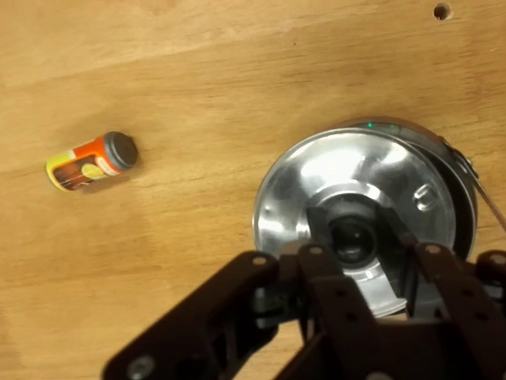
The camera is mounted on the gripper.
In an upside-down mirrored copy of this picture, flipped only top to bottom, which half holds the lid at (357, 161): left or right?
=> right
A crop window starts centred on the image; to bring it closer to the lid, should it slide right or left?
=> right
